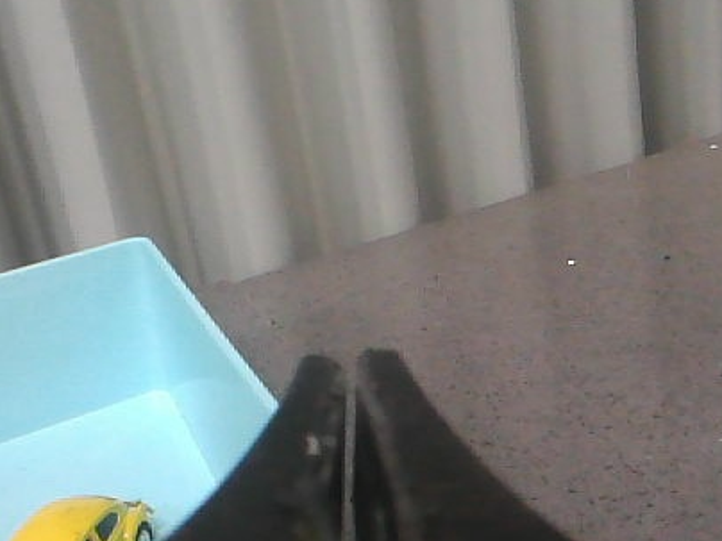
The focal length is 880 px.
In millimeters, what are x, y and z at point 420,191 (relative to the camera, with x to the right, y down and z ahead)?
(55, -73, 811)

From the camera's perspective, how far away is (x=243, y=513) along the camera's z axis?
0.075 metres

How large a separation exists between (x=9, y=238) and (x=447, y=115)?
0.392 meters

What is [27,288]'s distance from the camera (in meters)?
0.509

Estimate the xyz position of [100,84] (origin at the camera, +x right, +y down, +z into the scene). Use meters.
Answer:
(-0.200, -0.143, 0.667)

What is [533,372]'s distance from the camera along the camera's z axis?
0.542 metres

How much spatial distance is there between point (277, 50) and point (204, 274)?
20.2cm

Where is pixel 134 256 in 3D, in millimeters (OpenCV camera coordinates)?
(-136, -9, 527)

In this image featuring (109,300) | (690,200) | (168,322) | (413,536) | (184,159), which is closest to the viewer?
(413,536)

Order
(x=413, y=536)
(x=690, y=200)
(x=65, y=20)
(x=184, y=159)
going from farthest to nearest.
(x=690, y=200) → (x=184, y=159) → (x=65, y=20) → (x=413, y=536)

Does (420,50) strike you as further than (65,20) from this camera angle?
Yes

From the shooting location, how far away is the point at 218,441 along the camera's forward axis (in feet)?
1.413

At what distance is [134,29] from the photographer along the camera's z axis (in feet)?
2.280

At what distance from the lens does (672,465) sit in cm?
43.8

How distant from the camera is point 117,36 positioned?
0.683 metres

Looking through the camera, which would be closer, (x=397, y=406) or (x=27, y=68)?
(x=397, y=406)

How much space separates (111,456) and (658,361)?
322mm

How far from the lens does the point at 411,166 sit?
2.592 feet

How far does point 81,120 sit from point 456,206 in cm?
35.2

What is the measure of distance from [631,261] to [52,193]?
45.2 centimetres

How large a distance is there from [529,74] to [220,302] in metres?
0.356

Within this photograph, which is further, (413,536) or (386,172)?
(386,172)

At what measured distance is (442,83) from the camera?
793 mm
